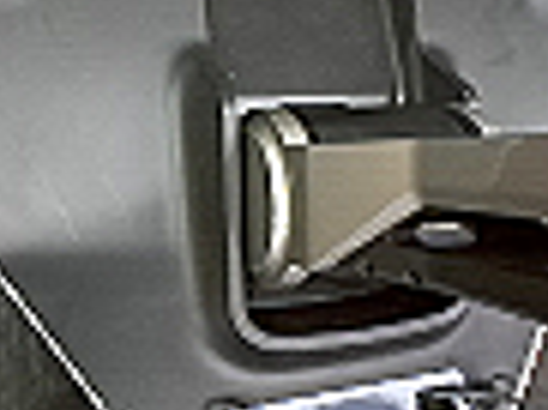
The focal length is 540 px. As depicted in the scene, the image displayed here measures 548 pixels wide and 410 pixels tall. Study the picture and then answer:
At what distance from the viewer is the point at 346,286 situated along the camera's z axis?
18.88 inches

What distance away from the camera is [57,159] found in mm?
361

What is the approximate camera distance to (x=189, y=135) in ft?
1.282

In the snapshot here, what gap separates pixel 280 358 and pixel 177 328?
8.5cm

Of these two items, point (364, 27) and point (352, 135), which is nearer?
point (352, 135)

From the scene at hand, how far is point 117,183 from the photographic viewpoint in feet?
1.237

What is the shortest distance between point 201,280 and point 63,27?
20.6 centimetres

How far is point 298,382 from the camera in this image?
16.85 inches

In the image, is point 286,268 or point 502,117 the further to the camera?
point 502,117

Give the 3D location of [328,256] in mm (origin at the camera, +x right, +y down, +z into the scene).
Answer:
(31, 30, 326)

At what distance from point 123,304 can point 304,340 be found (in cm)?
13.7

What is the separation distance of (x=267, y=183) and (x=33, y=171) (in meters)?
0.161

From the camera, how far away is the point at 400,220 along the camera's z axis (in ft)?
0.977

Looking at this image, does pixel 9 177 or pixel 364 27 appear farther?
pixel 364 27

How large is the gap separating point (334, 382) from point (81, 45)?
0.323 m

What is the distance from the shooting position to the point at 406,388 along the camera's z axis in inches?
18.41

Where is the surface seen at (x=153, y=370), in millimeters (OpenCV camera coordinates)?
(-88, 121, 382)

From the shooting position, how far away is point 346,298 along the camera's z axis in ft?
1.564

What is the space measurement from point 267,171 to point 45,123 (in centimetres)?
15.8

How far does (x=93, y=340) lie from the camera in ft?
1.201

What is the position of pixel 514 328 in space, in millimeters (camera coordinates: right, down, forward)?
(214, 111, 517)
